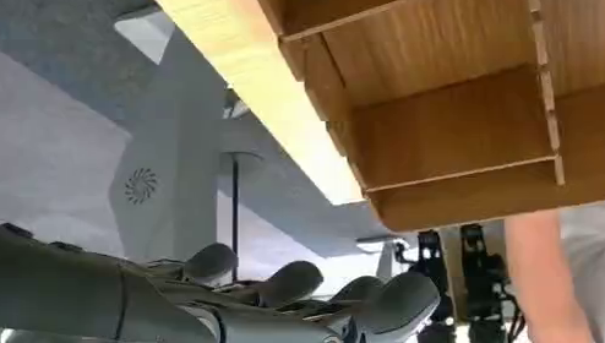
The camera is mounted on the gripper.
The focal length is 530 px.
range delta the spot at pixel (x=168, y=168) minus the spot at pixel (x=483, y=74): 98.9 centimetres
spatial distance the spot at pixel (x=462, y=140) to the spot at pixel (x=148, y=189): 109.2 centimetres
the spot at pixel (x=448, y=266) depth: 217.4 centimetres
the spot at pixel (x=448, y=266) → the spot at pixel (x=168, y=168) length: 134.1 centimetres
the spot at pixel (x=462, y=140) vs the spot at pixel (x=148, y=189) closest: The spot at pixel (x=462, y=140)
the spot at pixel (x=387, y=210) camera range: 31.1 centimetres
